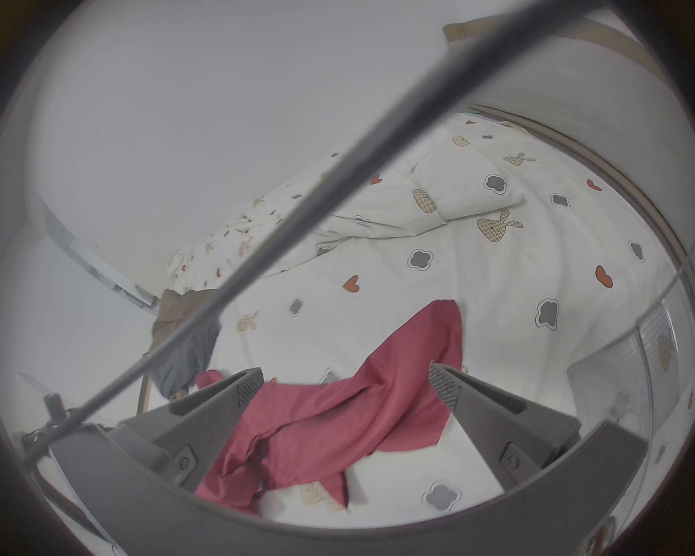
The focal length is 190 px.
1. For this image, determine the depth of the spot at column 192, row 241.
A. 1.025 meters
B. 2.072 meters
A. 1.025 meters
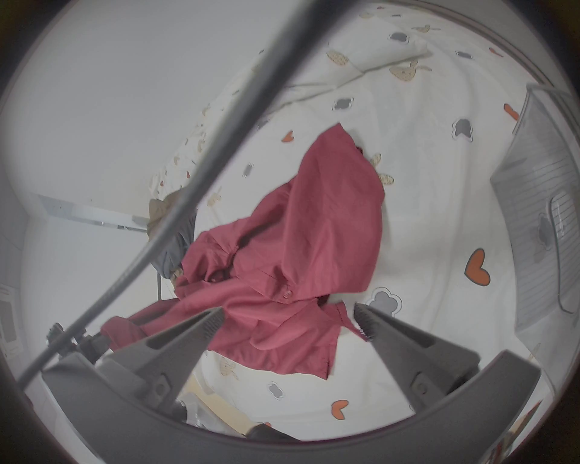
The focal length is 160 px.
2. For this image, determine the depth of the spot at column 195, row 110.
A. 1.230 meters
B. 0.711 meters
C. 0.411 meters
B. 0.711 meters
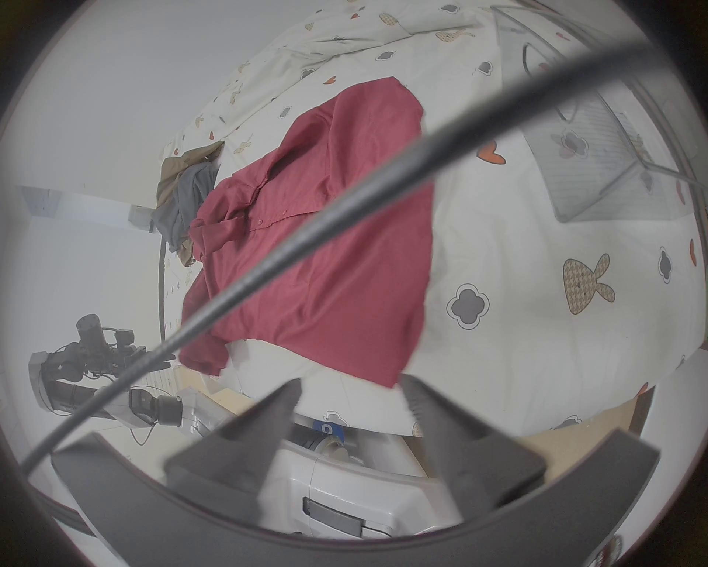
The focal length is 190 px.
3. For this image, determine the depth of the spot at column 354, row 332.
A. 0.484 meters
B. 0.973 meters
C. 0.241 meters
C. 0.241 meters
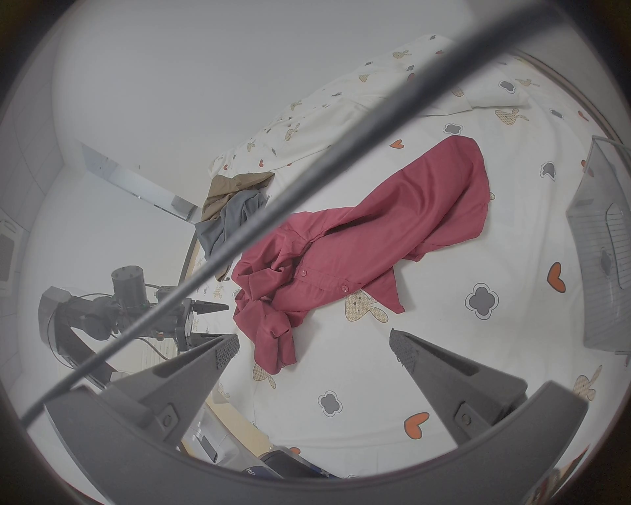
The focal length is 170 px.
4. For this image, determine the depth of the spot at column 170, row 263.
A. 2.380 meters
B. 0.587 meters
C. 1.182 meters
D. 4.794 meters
A. 2.380 meters
